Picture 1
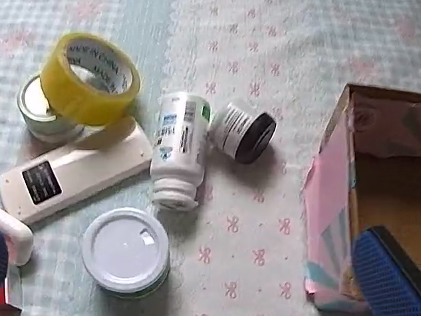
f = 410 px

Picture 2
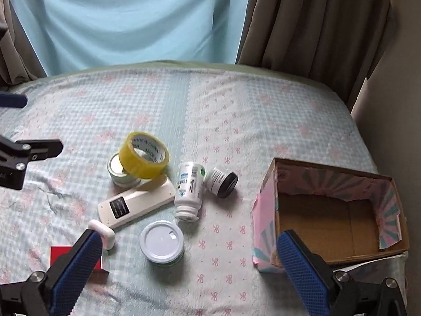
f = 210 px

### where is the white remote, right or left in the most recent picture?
left

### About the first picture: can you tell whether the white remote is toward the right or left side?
left

